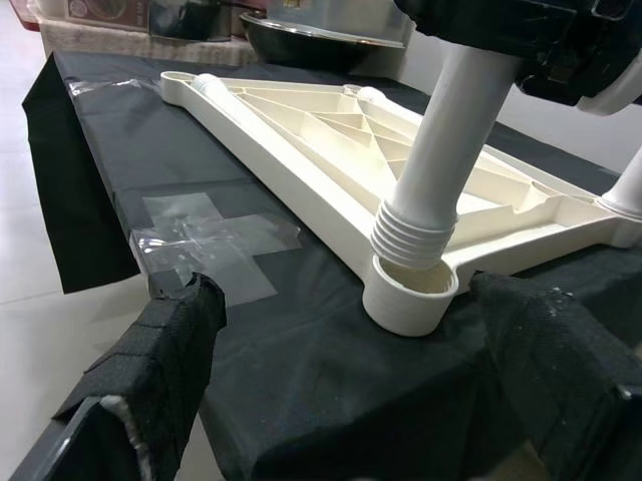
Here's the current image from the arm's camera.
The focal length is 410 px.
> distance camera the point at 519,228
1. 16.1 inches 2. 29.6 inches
1. 16.1 inches
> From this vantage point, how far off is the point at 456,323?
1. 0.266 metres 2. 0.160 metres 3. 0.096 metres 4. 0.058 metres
1. 0.266 metres
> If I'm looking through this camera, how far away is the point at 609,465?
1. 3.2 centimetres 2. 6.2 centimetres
2. 6.2 centimetres
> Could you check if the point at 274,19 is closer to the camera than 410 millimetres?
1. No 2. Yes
1. No
